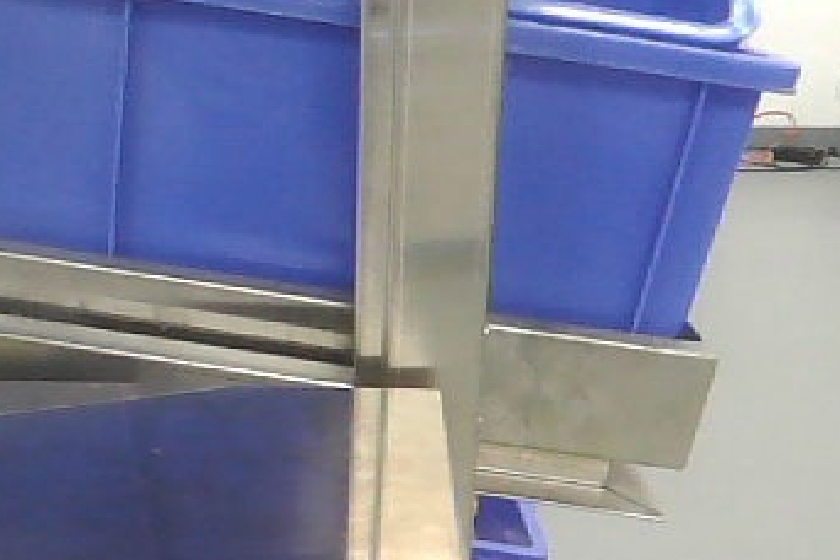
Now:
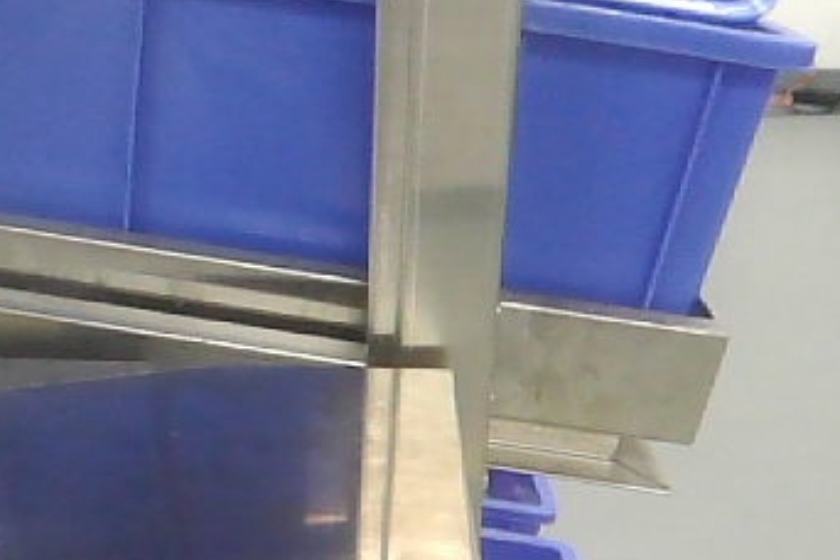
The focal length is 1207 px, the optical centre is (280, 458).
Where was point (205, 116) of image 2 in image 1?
[190, 140]
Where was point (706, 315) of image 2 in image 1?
[694, 338]
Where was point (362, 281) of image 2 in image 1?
[348, 304]
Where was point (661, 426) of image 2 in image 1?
[653, 450]
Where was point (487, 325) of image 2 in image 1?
[475, 347]
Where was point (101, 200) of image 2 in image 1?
[87, 225]
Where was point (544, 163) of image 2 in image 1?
[530, 186]
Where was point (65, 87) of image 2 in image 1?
[50, 111]
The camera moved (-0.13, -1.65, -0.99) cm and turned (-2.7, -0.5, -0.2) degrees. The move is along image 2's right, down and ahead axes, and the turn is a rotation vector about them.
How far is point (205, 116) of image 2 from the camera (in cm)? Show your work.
In image 1: (190, 140)
Lens distortion: small
With the camera's turn undone = (190, 140) rotated by (2.7, 0.5, 0.2) degrees = (201, 78)
Shift in y = 78 - 116 = -38 px
Pixels from centre = 78 - 458 = -380 px
Depth = (focal length * move down - pixels from centre * move ahead) / shift = (1207 * (-1.65) - (-380) * (-0.99)) / (-38) = (-1991.55 - 376.2) / (-38) = -2367.75 / (-38) = 62.3 cm
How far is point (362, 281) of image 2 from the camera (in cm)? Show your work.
In image 1: (348, 304)
Lens distortion: small
With the camera's turn undone = (348, 304) rotated by (2.7, 0.5, 0.2) degrees = (360, 246)
Shift in y = 246 - 281 = -35 px
Pixels from centre = 246 - 458 = -212 px
Depth = (focal length * move down - pixels from centre * move ahead) / shift = (1207 * (-1.65) - (-212) * (-0.99)) / (-35) = (-1991.55 - 209.88) / (-35) = -2201.43 / (-35) = 62.9 cm
